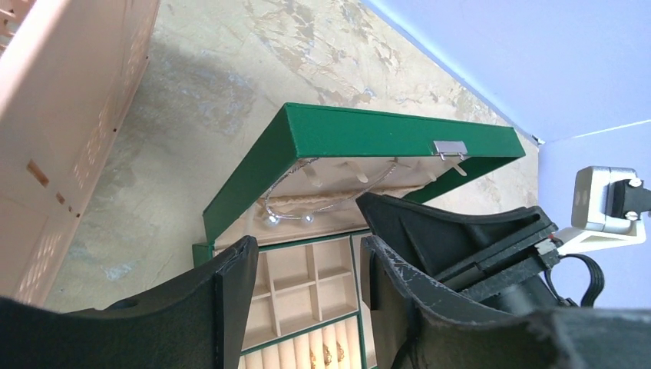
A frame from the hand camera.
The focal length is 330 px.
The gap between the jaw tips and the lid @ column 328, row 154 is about 42 mm.
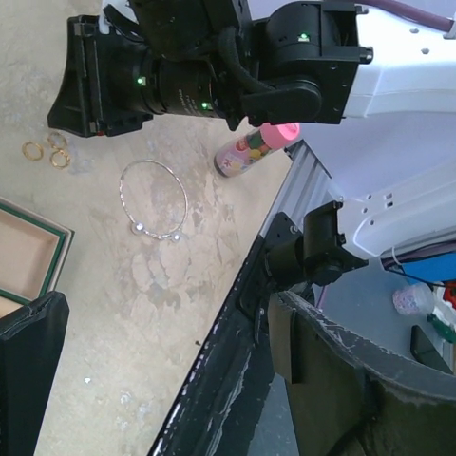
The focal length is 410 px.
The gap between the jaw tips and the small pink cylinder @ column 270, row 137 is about 425 mm.
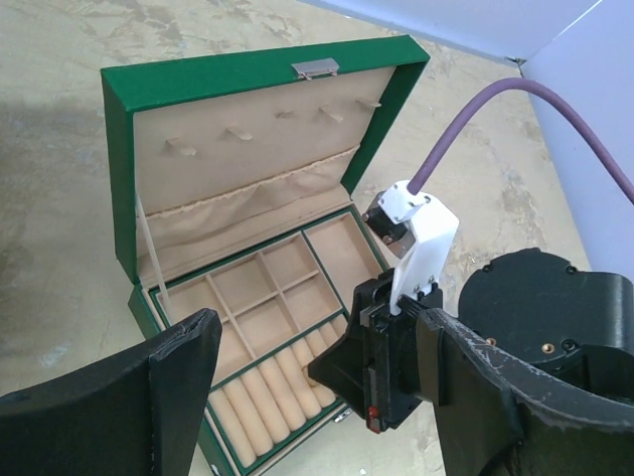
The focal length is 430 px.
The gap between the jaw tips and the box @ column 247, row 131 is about 184 mm.
